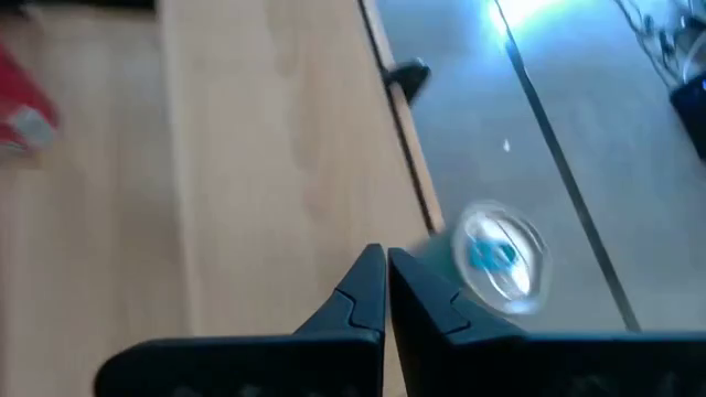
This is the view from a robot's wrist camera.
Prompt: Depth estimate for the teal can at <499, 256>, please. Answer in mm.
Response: 168

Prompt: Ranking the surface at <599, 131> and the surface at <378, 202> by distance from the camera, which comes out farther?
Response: surface at <599, 131>

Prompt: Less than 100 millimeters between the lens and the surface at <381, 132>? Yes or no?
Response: no

